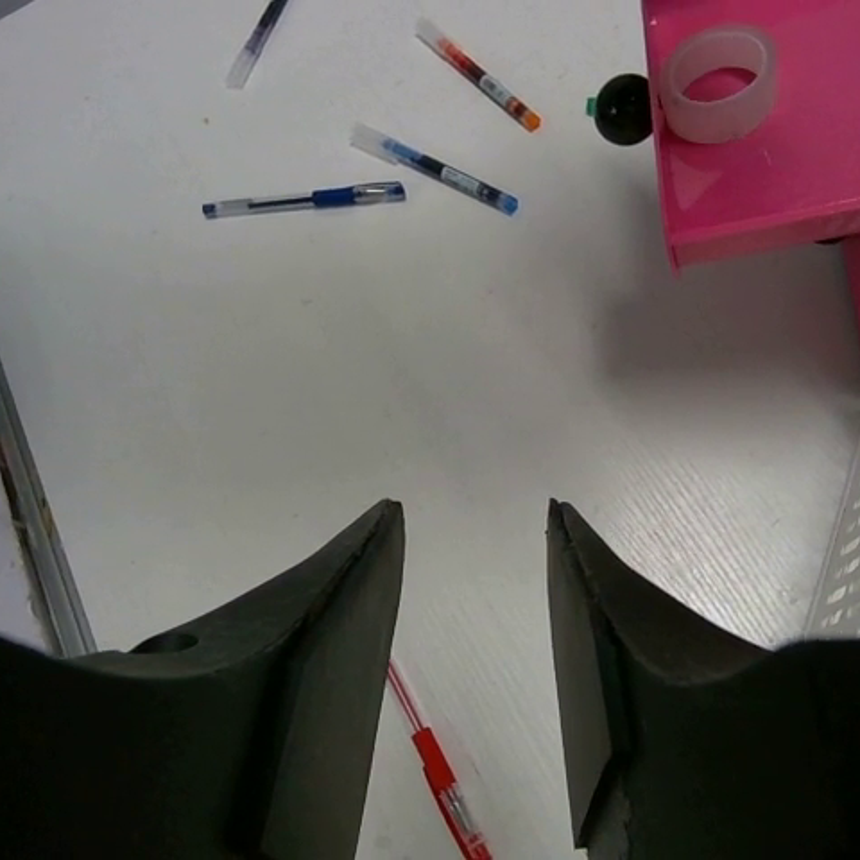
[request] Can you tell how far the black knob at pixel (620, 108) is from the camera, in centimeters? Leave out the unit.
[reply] 31.5
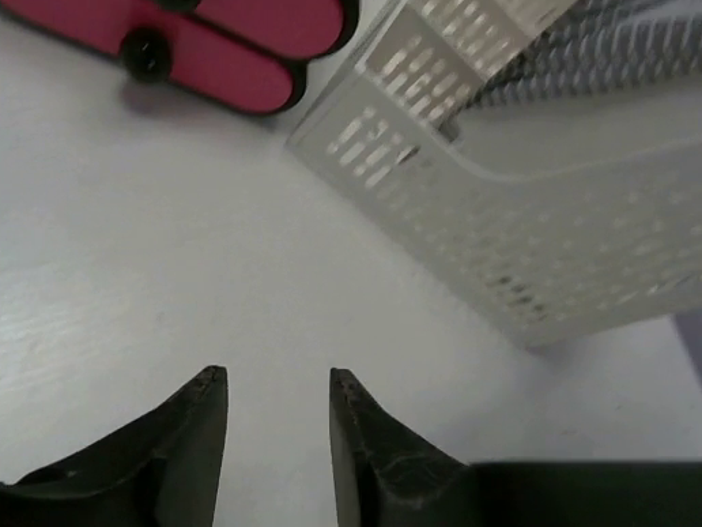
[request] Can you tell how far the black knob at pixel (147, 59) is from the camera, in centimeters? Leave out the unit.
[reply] 29.8
